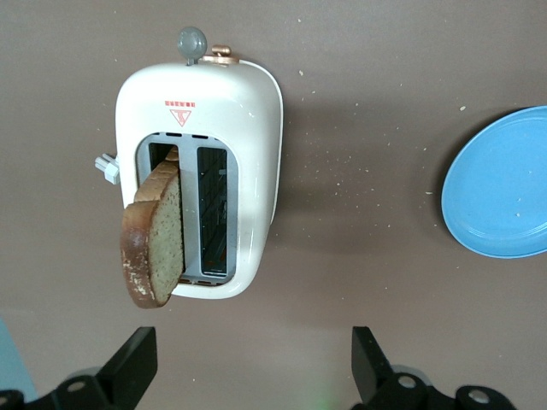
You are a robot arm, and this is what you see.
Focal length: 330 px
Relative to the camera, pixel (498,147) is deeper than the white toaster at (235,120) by 14.0 cm.
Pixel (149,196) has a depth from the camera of 24.5 cm.
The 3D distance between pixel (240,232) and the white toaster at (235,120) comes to 9.9 cm.
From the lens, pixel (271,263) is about 50.2 cm away.
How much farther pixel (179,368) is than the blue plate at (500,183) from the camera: 20.1 cm.
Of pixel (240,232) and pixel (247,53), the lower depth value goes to pixel (240,232).
